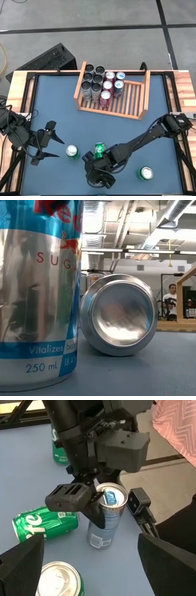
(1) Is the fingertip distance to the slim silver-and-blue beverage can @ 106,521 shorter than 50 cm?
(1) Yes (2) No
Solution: 1
